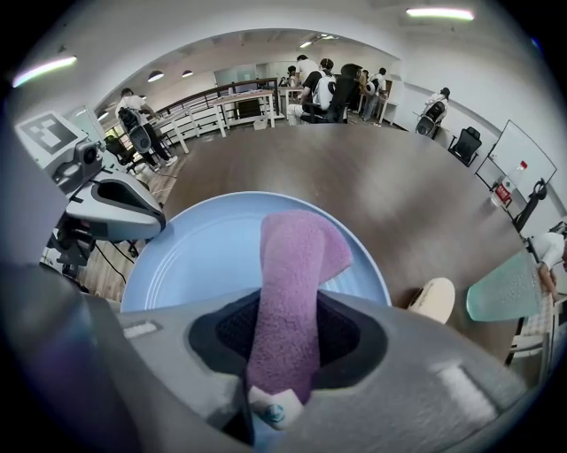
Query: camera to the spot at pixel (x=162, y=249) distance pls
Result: 0.123 m
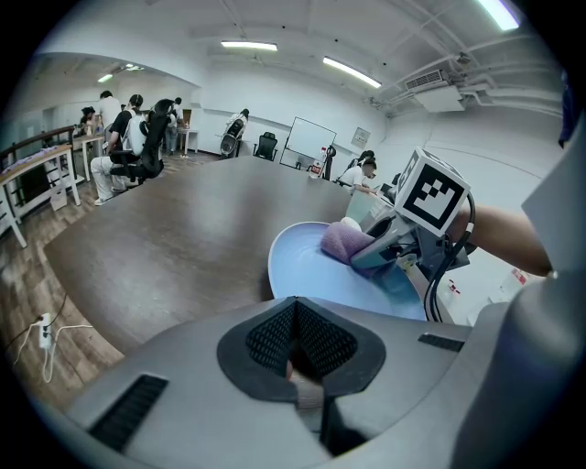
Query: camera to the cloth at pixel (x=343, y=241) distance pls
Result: 0.218 m
